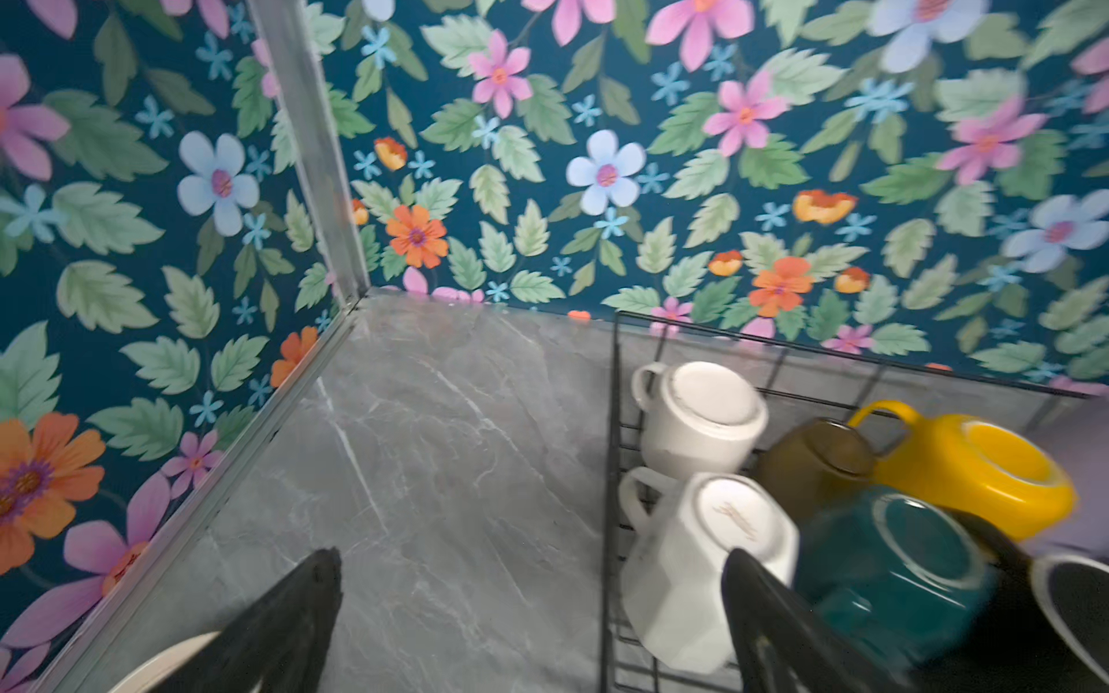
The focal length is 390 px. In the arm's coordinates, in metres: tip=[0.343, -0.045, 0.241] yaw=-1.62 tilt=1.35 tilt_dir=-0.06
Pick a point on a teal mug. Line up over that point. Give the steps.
Teal mug: pixel (895, 573)
Where the gripper would land: below the image
Gap right in the image ~ 0.193 m
Gap up in the image ~ 0.043 m
Image right, in the arm's axes = (cos(yaw), sin(yaw)) = (cos(-1.62), sin(-1.62)) = (-0.049, -0.999)
Image up, in the arm's axes = (-sin(yaw), cos(yaw)) = (0.999, -0.049)
Move = gap right * image right + gap up * image up = 0.193 * (-0.049, -0.999) + 0.043 * (0.999, -0.049) = (0.033, -0.195) m
Goal = tip + move = (0.343, -0.045) + (0.033, -0.195) = (0.376, -0.240) m
Distance to move = sqrt(0.033**2 + (-0.195)**2) = 0.198 m
Lined up before moving (within 0.02 m)? 0.198 >= 0.02, so no
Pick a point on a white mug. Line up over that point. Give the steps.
White mug: pixel (706, 410)
Where the gripper would land: below the image
Gap right in the image ~ 0.149 m
Gap up in the image ~ 0.166 m
Image right, in the arm's axes = (cos(yaw), sin(yaw)) = (cos(-1.62), sin(-1.62)) = (-0.049, -0.999)
Image up, in the arm's axes = (-sin(yaw), cos(yaw)) = (0.999, -0.049)
Move = gap right * image right + gap up * image up = 0.149 * (-0.049, -0.999) + 0.166 * (0.999, -0.049) = (0.159, -0.157) m
Goal = tip + move = (0.343, -0.045) + (0.159, -0.157) = (0.502, -0.202) m
Distance to move = sqrt(0.159**2 + (-0.157)**2) = 0.223 m
Lined up before moving (within 0.02 m)? 0.223 >= 0.02, so no
